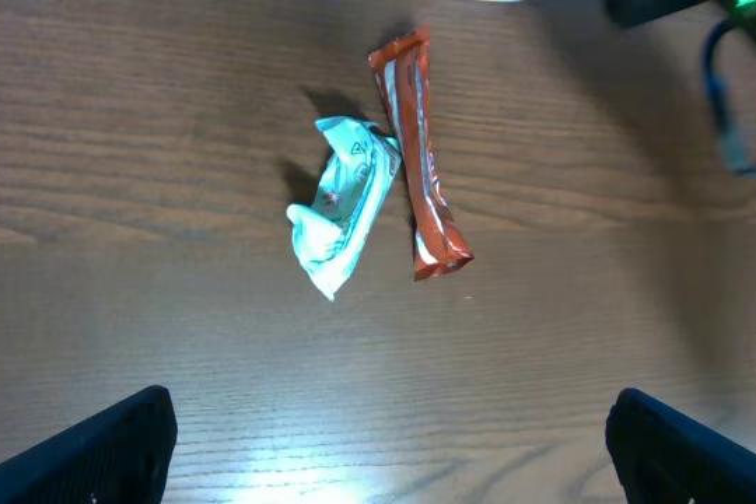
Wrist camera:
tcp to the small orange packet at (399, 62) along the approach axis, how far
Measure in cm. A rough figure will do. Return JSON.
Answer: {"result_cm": 27}
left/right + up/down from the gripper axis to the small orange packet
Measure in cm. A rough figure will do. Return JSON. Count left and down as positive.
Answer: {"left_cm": -1, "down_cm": -5}
